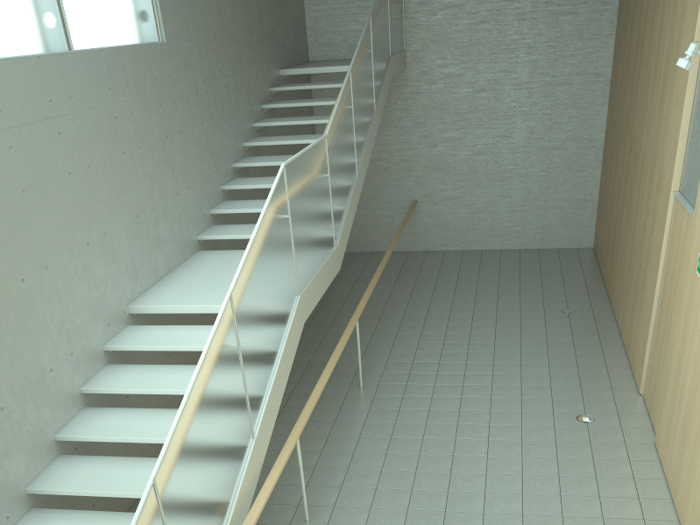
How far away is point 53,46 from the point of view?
6.17m

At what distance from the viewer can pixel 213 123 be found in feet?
30.0

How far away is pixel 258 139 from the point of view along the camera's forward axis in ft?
33.6

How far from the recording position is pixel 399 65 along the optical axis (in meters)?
12.5

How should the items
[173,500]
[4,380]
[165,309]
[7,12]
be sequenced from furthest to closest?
[165,309] → [7,12] → [4,380] → [173,500]

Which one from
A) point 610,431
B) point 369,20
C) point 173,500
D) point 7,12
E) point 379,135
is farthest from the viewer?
point 379,135

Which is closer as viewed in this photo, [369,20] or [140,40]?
[140,40]

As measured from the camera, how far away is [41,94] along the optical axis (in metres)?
5.88

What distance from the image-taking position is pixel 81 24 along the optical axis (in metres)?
6.60

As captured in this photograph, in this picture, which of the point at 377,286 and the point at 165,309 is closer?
the point at 165,309

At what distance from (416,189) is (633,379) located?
20.8 feet

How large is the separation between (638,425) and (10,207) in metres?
5.75

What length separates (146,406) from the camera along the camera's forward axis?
6912mm

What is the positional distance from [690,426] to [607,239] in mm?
6286

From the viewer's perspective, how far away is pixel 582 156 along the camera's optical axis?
43.1 ft

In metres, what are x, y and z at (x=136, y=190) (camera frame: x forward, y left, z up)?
(7.15, 1.88, 0.58)

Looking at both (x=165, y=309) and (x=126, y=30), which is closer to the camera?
(x=165, y=309)

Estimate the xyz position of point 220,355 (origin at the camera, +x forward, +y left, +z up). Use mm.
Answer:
(4620, 792, -547)

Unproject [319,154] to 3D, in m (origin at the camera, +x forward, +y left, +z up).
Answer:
(7.35, 0.27, 0.91)

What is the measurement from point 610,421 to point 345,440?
2676 millimetres

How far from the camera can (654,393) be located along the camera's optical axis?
7233 mm

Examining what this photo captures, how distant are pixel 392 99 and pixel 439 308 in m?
4.05

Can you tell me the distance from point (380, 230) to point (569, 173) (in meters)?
3.27
